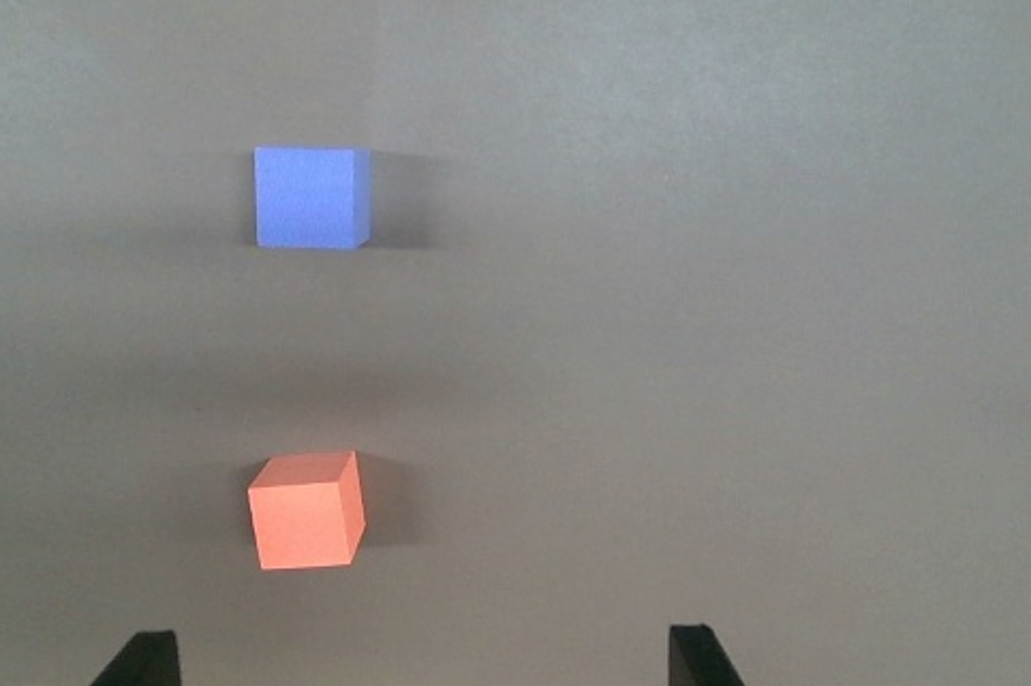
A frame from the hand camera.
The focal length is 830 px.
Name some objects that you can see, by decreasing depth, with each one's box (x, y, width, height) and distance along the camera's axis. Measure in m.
1. orange cube: [248, 451, 118, 120], 0.549 m
2. blue cube: [255, 147, 115, 103], 0.496 m

